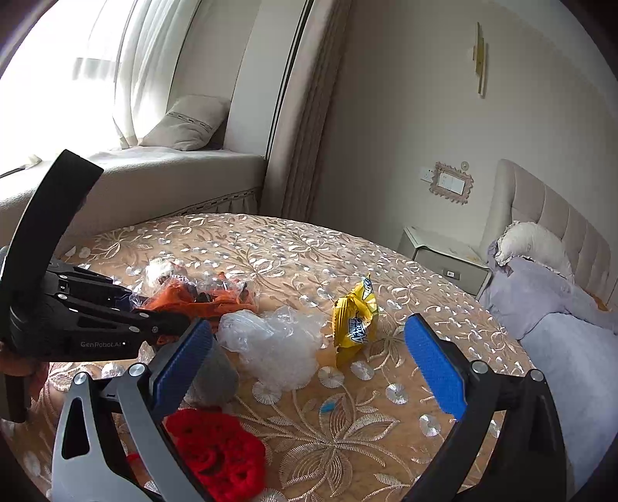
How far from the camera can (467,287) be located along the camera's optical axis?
1.014 metres

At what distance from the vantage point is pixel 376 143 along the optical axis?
1.198 metres

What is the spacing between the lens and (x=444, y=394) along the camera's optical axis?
0.066 metres

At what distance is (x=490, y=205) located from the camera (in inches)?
44.09

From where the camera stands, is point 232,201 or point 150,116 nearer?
point 232,201

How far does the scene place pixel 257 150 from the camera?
0.964 m

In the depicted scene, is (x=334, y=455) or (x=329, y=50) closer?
(x=334, y=455)

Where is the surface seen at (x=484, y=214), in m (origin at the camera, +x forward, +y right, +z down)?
(1.162, 1.084, -0.247)

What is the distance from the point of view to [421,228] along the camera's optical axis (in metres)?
1.289

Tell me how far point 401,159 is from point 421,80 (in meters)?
0.533

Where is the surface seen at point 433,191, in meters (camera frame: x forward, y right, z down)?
(1.220, 0.728, -0.366)

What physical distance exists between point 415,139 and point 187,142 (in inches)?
46.15

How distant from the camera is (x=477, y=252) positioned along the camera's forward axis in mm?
1197

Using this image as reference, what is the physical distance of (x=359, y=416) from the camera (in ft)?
0.527

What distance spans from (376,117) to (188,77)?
1097 mm

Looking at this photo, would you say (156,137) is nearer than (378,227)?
Yes

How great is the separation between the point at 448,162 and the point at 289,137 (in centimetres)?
94.1

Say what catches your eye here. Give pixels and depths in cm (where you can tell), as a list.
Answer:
- yellow snack packet (355,319): 21.4 cm
- clear crumpled plastic bag (276,348)
